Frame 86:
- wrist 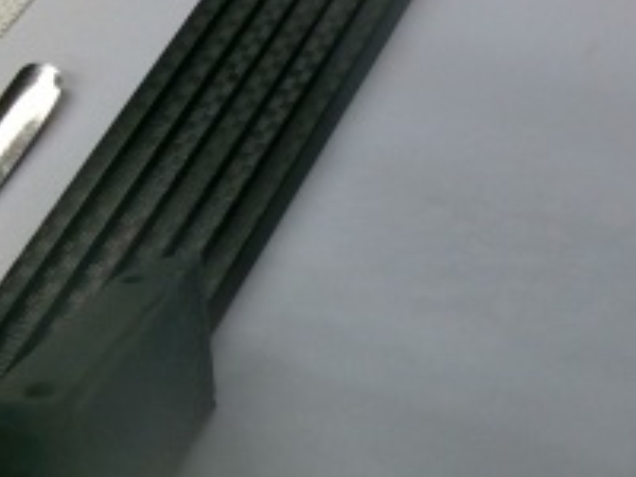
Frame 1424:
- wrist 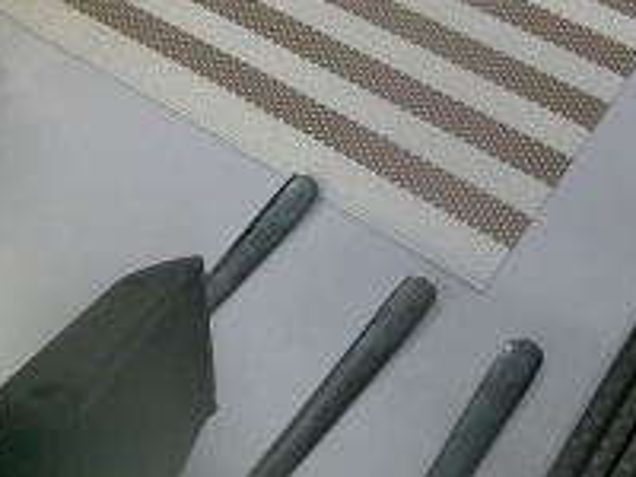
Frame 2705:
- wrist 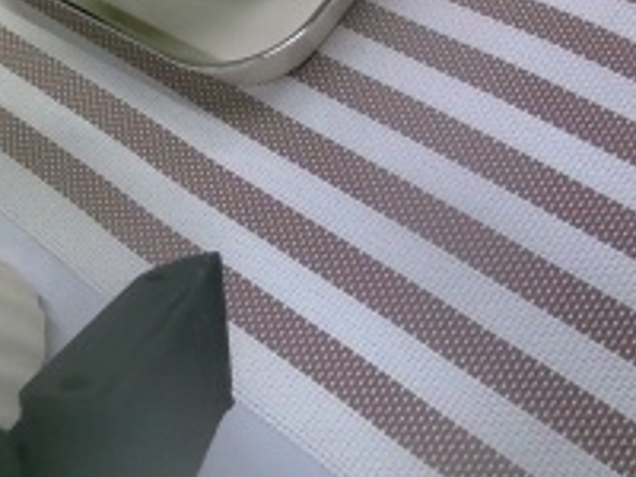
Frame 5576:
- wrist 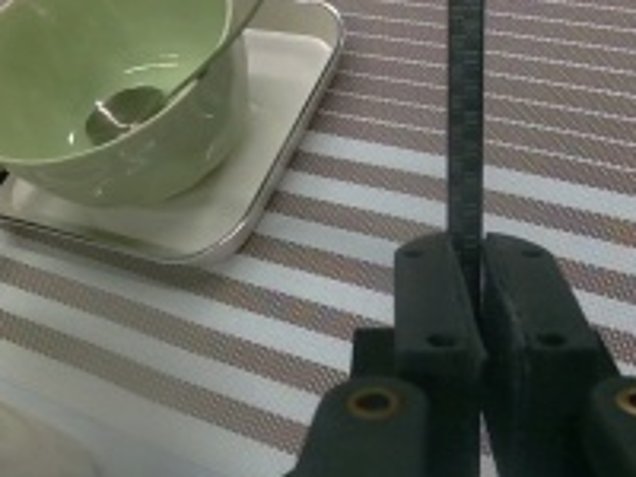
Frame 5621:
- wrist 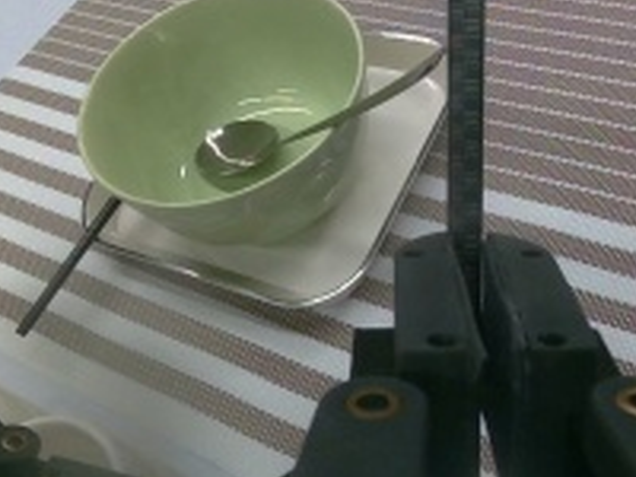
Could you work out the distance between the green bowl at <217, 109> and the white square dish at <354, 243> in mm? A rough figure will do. 100
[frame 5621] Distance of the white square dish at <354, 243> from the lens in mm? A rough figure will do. 300
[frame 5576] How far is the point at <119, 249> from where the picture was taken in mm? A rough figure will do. 299
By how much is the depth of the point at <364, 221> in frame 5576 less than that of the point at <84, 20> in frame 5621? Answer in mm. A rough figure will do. 170
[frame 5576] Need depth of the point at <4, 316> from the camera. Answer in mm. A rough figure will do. 317
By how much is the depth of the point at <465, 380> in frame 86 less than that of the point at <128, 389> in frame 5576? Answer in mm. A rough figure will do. 177
